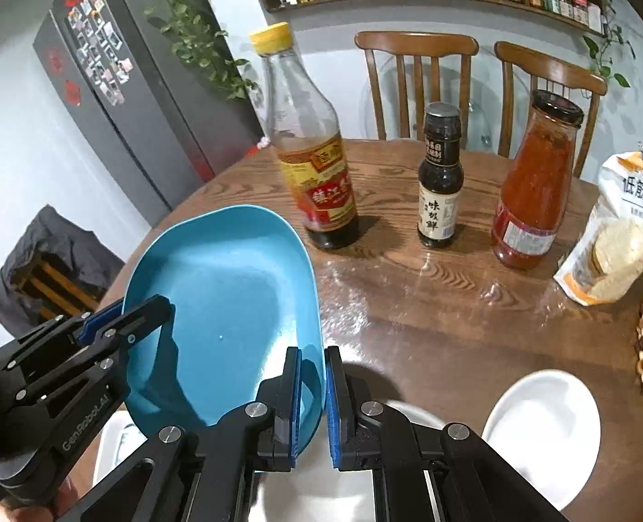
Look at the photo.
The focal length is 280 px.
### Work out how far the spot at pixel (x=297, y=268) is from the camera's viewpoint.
149 mm.

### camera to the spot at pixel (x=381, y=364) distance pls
237 mm.

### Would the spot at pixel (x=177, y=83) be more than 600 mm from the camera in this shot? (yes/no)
Yes.

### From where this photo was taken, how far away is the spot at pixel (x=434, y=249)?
301 mm.

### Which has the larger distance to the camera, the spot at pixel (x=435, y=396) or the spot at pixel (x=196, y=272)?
The spot at pixel (x=435, y=396).

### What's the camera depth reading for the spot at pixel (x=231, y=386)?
133 mm.

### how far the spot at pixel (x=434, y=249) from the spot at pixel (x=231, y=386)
256 mm.

